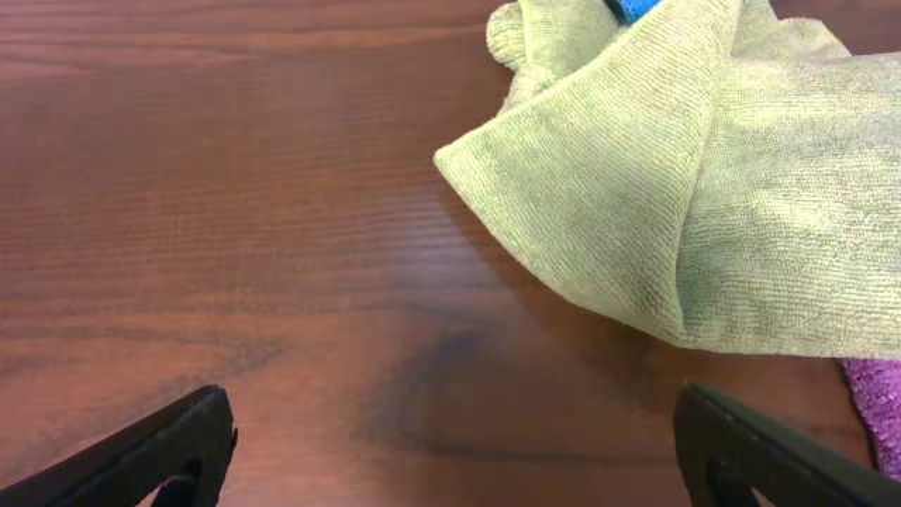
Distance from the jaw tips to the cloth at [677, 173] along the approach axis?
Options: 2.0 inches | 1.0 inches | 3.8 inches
3.8 inches
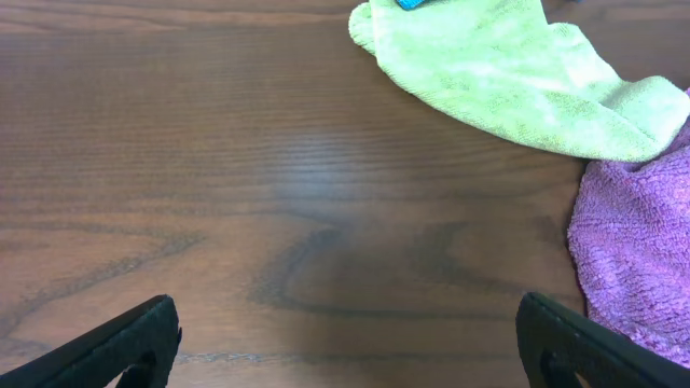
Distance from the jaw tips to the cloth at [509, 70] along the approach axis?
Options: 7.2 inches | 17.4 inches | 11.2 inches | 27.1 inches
7.2 inches
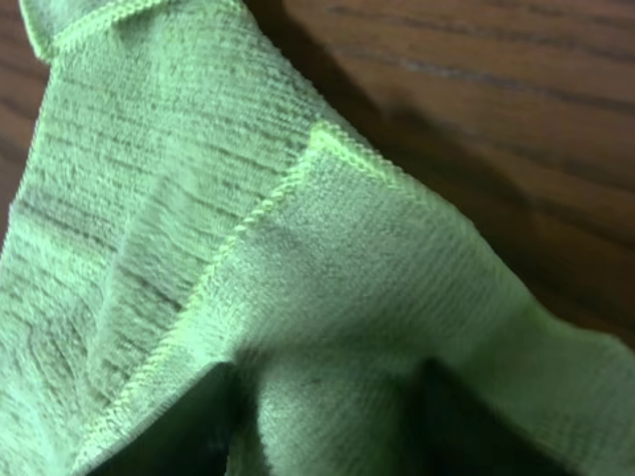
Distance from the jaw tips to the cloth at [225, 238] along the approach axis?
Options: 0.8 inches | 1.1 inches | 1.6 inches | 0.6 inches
1.6 inches
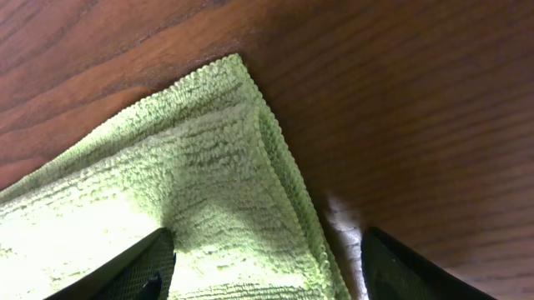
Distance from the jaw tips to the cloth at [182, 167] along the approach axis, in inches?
0.6 inches.
